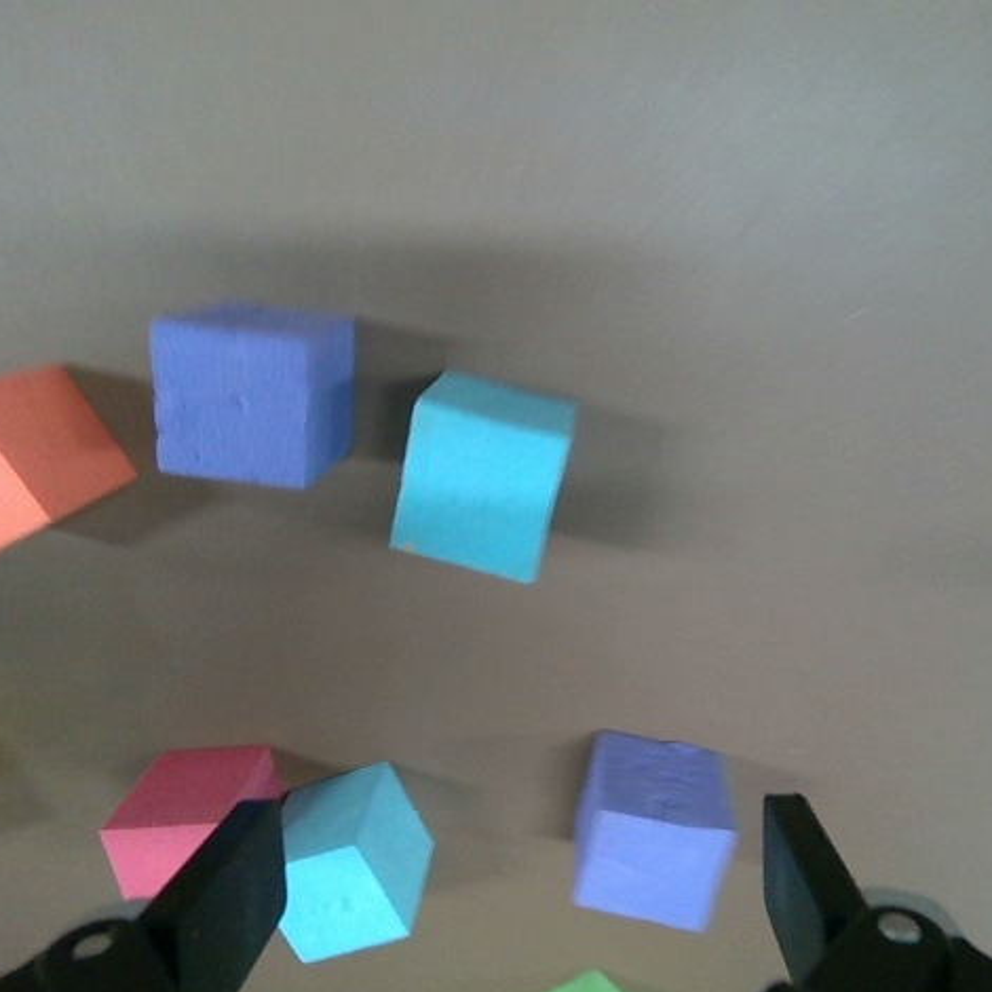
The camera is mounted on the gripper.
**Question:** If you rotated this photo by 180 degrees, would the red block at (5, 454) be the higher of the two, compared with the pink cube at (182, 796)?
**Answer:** No.

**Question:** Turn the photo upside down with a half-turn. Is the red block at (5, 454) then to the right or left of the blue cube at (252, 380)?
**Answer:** Right.

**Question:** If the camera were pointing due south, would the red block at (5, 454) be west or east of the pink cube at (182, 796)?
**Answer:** East.

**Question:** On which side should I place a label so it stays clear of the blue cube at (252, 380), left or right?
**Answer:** Right.

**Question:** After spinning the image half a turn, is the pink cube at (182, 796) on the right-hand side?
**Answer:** Yes.

